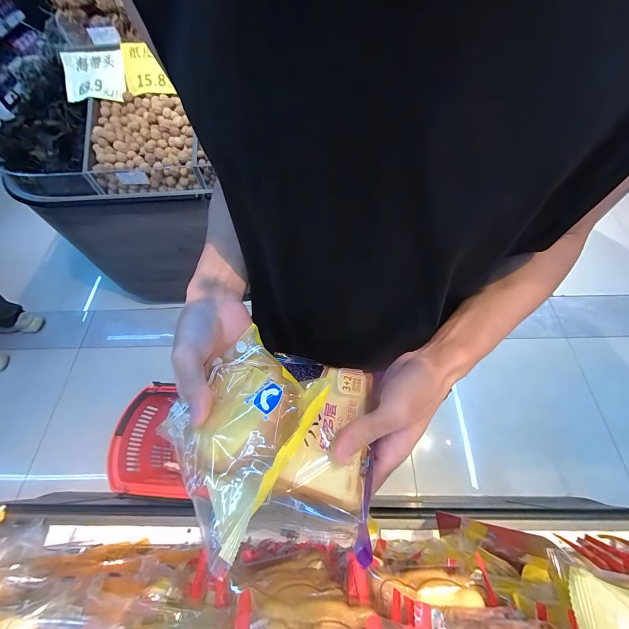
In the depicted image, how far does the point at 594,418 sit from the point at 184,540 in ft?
5.06

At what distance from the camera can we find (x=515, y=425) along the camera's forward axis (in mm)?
1319

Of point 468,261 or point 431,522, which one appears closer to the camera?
point 468,261

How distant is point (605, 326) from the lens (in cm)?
150.5

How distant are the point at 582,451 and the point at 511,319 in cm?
133.8

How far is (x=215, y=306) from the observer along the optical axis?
0.29m

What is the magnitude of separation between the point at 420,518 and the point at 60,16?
1.62 meters

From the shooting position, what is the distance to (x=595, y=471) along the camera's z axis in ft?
3.63

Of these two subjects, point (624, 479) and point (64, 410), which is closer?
point (624, 479)

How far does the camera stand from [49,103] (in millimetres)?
985

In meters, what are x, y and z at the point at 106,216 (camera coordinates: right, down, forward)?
(-0.704, -0.332, 0.994)

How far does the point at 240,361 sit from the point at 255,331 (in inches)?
1.73

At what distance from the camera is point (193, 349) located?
0.26 m

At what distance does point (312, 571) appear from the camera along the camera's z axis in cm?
23.3

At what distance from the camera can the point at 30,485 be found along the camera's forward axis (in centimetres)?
129.1

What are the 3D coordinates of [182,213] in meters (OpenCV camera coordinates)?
(-0.440, -0.336, 0.974)

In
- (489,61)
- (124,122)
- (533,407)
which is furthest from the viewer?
(533,407)

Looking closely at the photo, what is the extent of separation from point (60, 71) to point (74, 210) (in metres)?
0.45

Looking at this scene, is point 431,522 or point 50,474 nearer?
point 431,522

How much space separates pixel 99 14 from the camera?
2.917ft

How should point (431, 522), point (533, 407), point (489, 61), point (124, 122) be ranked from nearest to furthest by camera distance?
point (489, 61)
point (431, 522)
point (124, 122)
point (533, 407)

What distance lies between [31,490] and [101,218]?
4.085 feet

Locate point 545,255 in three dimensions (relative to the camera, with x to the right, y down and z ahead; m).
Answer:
(0.248, -0.063, 0.316)
